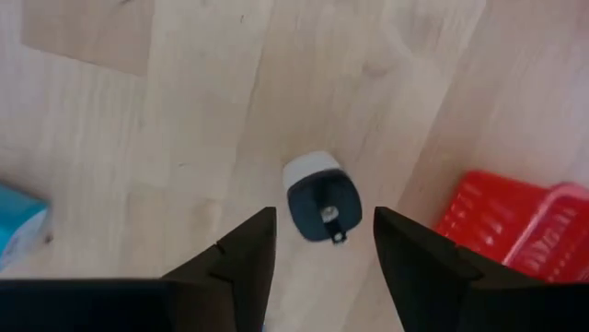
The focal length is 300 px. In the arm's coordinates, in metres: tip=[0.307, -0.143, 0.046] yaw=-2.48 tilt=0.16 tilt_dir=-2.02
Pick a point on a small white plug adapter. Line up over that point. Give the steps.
Small white plug adapter: at (317, 199)
Where the gripper would land: (322, 211)
Error right in the picture ≈ -0.001 m
Error up in the picture ≈ 0.005 m
Picture right, in the arm's axes = (cos(yaw), sin(yaw)) = (cos(-2.48), sin(-2.48)) = (-0.789, -0.614)
Picture up, in the arm's axes = (-sin(yaw), cos(yaw)) = (0.614, -0.789)
Move = error right × picture right + error up × picture up = -0.001 × (-0.789, -0.614) + 0.005 × (0.614, -0.789) = (0.004, -0.003) m
Target = tip + move = (0.307, -0.143) + (0.004, -0.003) = (0.311, -0.146) m
Length of the move = √(0.004² + (-0.003)²) = 0.005 m
Lined up already (within 0.02 m)? 0.005 < 0.02, so yes
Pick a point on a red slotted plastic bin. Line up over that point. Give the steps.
Red slotted plastic bin: at (515, 230)
Where the gripper would land: (322, 211)
Error right in the picture ≈ 0.075 m
Error up in the picture ≈ -0.006 m
Picture right, in the arm's axes = (cos(yaw), sin(yaw)) = (cos(-2.48), sin(-2.48)) = (-0.789, -0.614)
Picture up, in the arm's axes = (-sin(yaw), cos(yaw)) = (0.614, -0.789)
Move = error right × picture right + error up × picture up = 0.075 × (-0.789, -0.614) + (-0.006) × (0.614, -0.789) = (-0.063, -0.041) m
Target = tip + move = (0.307, -0.143) + (-0.063, -0.041) = (0.244, -0.184) m
Length of the move = √((-0.063)² + (-0.041)²) = 0.075 m
Lined up already (within 0.02 m)? 0.075 ≥ 0.02, so no
